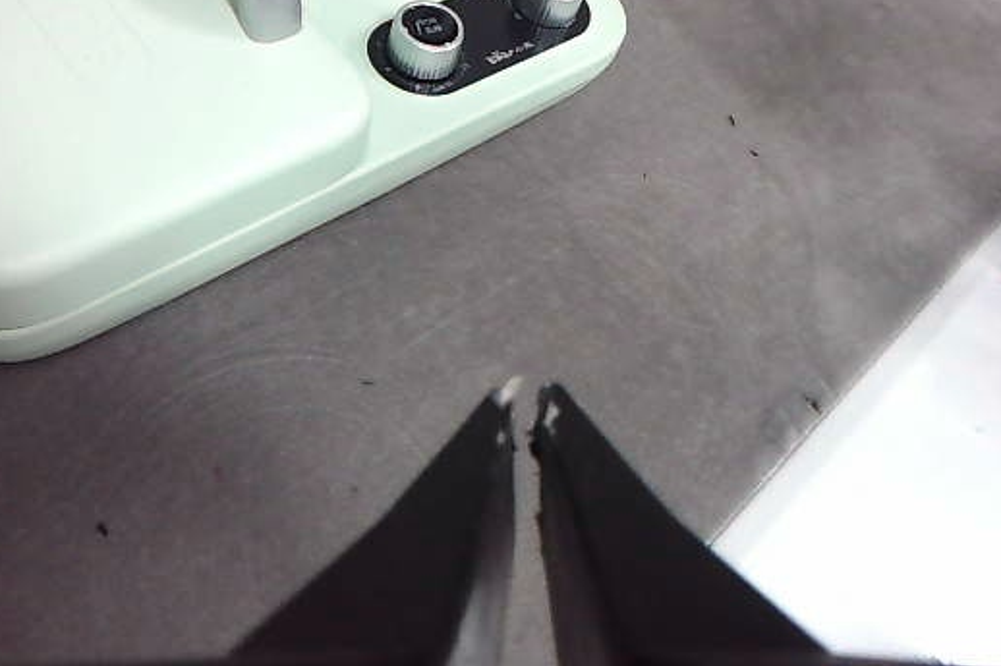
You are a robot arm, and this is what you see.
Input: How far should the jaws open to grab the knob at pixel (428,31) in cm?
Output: Maybe 3.3 centimetres.
